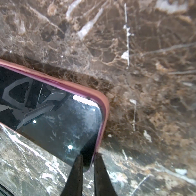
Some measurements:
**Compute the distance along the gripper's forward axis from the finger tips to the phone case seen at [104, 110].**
0.006 metres

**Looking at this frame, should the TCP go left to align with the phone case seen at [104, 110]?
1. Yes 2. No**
2. No

